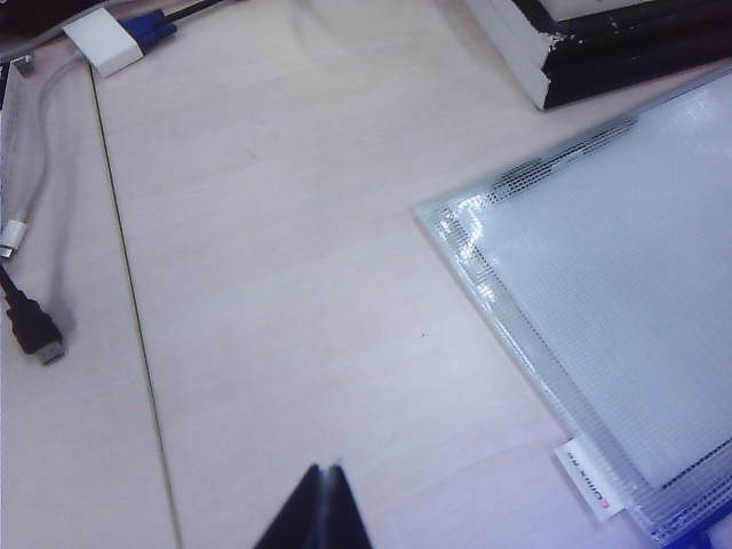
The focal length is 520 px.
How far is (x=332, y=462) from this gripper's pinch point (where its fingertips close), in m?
0.195

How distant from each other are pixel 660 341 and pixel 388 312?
0.162 meters

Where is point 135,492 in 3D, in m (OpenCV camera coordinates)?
(-0.126, 0.113, 0.273)

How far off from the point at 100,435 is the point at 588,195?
1.108 ft

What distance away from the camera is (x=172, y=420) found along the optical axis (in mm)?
291

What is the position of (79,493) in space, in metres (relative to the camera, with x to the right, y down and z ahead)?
(-0.155, 0.114, 0.273)

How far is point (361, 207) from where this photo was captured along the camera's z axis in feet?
1.175

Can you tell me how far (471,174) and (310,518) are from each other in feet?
1.040

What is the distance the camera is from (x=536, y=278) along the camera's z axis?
12.92 inches

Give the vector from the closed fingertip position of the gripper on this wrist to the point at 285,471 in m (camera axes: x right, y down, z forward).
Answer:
(-0.039, 0.066, 0.182)

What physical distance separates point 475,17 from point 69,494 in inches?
17.87

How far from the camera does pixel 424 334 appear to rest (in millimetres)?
313

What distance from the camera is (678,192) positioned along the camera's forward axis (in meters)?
0.358

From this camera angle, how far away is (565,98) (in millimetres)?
397

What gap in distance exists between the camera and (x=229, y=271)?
0.335 meters

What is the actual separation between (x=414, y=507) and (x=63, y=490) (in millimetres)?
184

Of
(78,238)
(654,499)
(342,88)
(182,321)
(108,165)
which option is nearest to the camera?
(654,499)

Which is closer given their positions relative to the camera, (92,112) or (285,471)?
(285,471)

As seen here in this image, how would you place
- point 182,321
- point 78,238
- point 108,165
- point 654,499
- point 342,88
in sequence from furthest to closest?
1. point 342,88
2. point 108,165
3. point 78,238
4. point 182,321
5. point 654,499

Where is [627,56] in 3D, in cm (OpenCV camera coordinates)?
(18.8, -16.4, 38.9)

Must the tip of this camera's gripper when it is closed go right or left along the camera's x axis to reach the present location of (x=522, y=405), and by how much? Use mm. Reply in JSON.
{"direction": "right", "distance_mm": 92}

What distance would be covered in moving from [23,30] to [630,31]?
0.478 meters

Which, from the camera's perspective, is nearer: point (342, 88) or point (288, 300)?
point (288, 300)

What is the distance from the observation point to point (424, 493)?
27.2cm

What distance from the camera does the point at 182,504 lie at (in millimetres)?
270

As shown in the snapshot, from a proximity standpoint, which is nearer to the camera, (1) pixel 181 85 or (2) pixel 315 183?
(2) pixel 315 183

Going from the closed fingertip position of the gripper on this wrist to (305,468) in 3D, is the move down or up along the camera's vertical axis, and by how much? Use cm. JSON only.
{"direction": "down", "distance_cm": 6.5}
